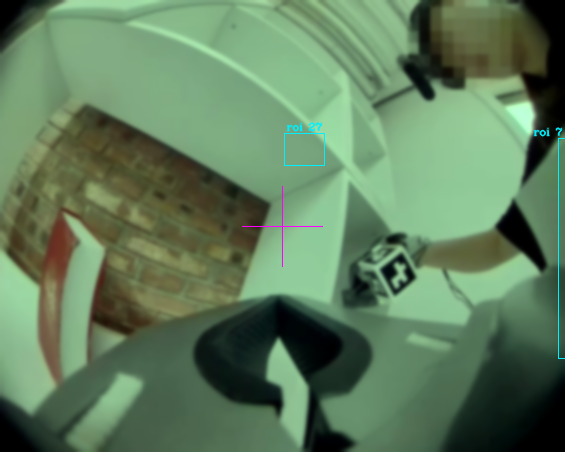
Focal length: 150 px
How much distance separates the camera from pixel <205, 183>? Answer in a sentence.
I'd estimate 37.1cm.
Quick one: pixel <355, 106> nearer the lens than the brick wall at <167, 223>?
Nope
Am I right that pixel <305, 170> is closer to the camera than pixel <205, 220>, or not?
Yep
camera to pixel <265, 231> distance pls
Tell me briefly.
Roughly 34.8cm from the viewpoint.
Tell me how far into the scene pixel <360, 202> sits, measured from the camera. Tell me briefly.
25.8cm, roughly.
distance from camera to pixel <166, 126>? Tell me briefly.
Looks like 20.8cm.
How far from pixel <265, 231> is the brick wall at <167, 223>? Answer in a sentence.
It's about 24.6cm.
